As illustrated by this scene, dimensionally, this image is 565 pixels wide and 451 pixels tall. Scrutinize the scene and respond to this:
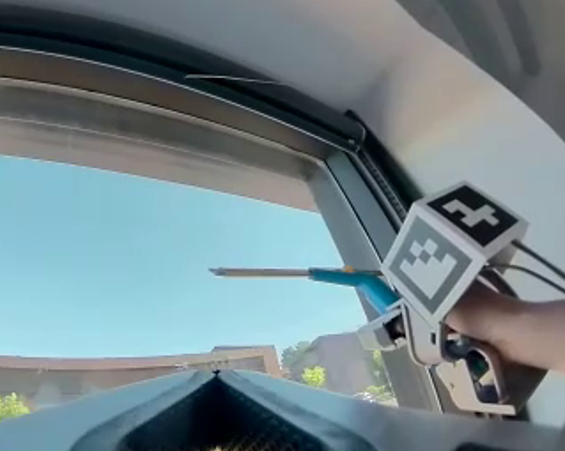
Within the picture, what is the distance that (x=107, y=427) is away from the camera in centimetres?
4.8

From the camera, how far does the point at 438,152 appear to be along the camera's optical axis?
511mm

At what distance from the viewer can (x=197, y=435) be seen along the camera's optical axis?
77 mm

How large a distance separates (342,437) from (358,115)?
26.48 inches

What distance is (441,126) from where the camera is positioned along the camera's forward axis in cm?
50.7

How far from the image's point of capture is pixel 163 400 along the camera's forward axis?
6.6cm

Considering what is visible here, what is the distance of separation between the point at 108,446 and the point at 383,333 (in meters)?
0.257

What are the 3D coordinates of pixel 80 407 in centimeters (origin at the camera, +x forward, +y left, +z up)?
(5.2, 5.5, -5.3)

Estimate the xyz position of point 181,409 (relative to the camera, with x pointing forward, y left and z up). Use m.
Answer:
(0.069, 0.029, -0.058)

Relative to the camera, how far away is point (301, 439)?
6.1 centimetres

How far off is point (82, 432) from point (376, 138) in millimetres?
662

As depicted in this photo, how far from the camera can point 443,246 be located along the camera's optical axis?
0.171 metres

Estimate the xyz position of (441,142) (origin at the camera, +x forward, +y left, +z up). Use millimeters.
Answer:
(506, -314, 162)

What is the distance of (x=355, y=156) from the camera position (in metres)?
0.589

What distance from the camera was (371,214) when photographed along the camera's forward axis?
1.764ft

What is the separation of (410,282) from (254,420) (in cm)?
15.9
